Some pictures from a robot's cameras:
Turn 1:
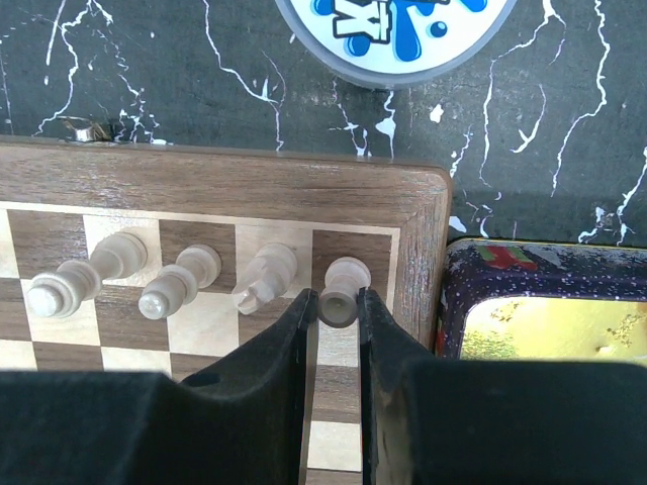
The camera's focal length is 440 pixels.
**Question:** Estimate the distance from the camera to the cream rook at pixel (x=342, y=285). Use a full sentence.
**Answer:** The photo places the cream rook at pixel (x=342, y=285) at a depth of 15.4 centimeters.

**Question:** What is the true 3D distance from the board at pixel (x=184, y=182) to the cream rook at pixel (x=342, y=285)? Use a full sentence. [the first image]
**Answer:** distance from the board at pixel (x=184, y=182) to the cream rook at pixel (x=342, y=285) is roughly 7.3 centimeters

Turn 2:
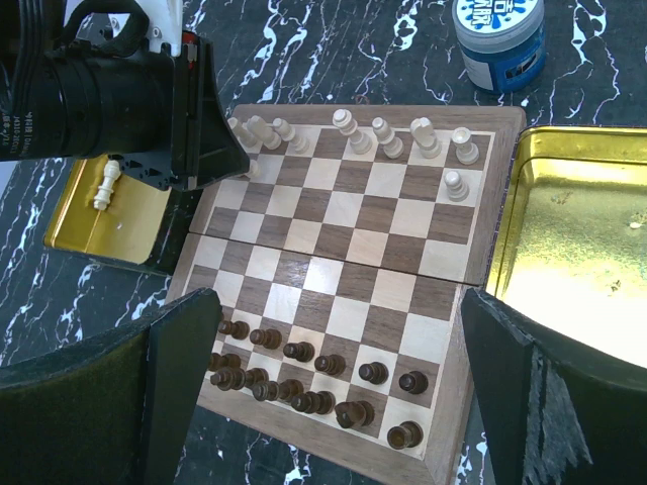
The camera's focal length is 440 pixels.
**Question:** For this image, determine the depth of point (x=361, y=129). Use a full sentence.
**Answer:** The z-distance from the camera to point (x=361, y=129) is 38.2 centimeters.

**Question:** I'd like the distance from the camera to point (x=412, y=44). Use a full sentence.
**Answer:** Point (x=412, y=44) is at a depth of 41.8 centimeters.

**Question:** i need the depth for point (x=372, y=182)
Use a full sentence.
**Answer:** Point (x=372, y=182) lies at roughly 36.1 centimeters from the camera.

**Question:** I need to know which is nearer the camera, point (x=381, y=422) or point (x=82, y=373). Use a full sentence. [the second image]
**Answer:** Of point (x=381, y=422) and point (x=82, y=373), the one in front from the camera's view is point (x=82, y=373).

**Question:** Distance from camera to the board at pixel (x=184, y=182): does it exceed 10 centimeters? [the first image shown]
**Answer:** yes

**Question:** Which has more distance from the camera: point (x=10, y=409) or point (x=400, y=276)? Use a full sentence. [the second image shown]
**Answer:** Between point (x=400, y=276) and point (x=10, y=409), the one lying at greater depth is point (x=400, y=276).

